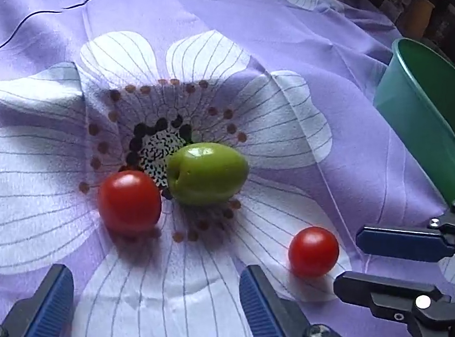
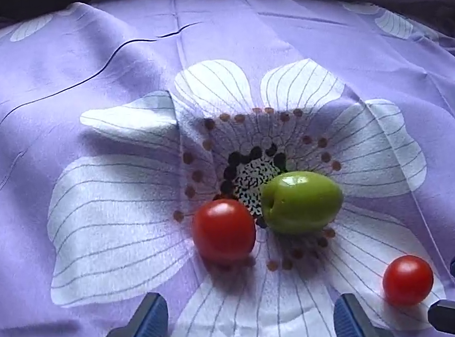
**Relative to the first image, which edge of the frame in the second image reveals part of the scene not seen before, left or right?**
left

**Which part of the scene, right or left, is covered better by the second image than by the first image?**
left

